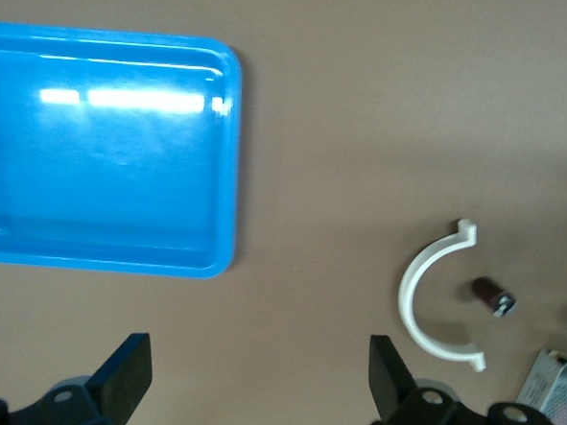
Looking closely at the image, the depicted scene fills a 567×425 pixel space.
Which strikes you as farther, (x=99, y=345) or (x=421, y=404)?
(x=99, y=345)

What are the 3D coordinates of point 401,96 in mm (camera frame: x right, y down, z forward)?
(132, -130, 416)

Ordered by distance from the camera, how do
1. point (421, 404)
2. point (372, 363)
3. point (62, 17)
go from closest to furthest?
point (421, 404) < point (372, 363) < point (62, 17)

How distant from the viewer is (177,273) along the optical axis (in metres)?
0.44

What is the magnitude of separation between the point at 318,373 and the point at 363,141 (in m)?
0.31

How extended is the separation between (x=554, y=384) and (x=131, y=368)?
539 mm

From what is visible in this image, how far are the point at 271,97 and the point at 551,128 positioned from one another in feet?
1.06

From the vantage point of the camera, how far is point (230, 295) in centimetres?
47.3

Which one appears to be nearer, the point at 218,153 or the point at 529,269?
the point at 218,153

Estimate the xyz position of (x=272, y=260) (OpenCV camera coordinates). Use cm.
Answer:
(-1.3, 5.9, 46.2)

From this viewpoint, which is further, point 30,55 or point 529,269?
point 529,269

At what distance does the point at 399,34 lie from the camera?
0.40 metres

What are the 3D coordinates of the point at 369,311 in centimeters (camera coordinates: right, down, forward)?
(11.1, 12.7, 47.7)

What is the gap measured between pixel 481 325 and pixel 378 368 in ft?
1.38

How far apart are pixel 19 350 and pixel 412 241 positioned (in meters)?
0.54

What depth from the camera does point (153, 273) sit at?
1.445ft

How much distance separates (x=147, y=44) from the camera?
14.81 inches

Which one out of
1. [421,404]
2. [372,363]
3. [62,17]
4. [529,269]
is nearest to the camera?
[421,404]

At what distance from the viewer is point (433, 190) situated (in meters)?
0.44

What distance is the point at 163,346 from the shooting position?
490mm

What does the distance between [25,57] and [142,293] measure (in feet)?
0.99

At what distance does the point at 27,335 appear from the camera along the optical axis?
1.601 ft

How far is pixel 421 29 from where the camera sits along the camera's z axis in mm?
400
